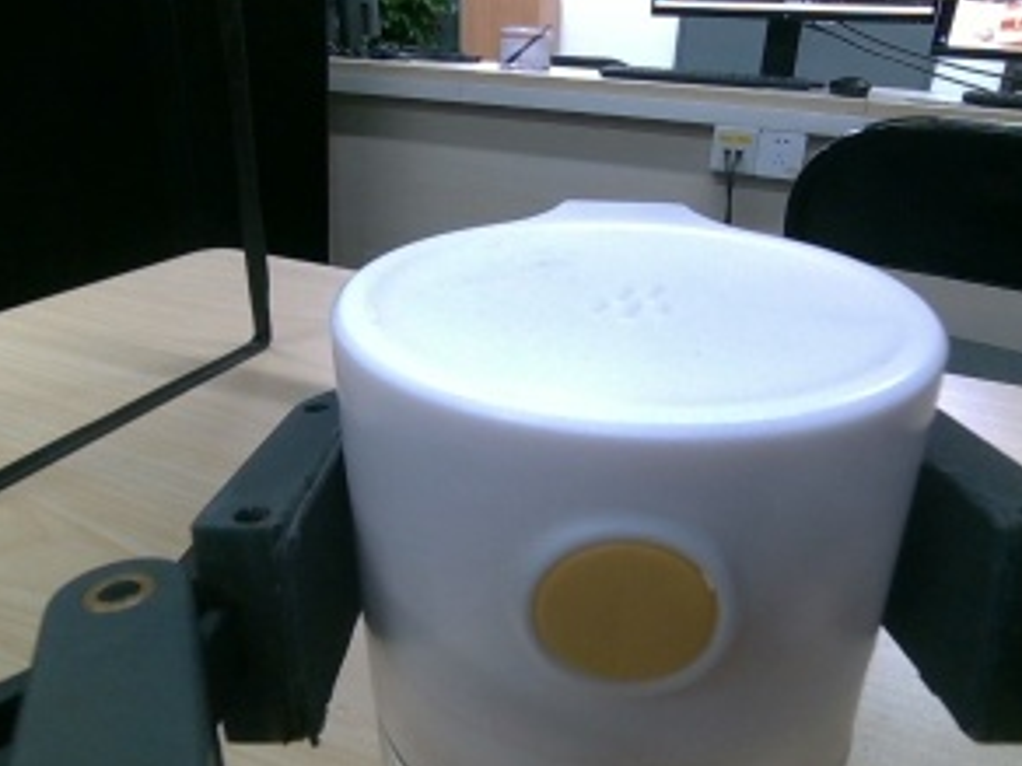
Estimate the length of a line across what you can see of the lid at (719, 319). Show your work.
Actual size ~ 5.8 cm
Edges: (337, 306), (939, 327)
Size in pixels = sqrt((939 - 337)**2 + (327 - 306)**2) = 602 px
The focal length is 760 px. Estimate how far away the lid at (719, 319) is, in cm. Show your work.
Depth = focal length * actual size / size in pixels = 760 * 5.8 / 602 = 7.3 cm
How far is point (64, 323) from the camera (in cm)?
47.9
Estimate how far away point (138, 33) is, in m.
1.410
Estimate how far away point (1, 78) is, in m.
1.226
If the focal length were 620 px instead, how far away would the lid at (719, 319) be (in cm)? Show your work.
Depth = focal length * actual size / size in pixels = 620 * 5.8 / 602 = 6.0 cm
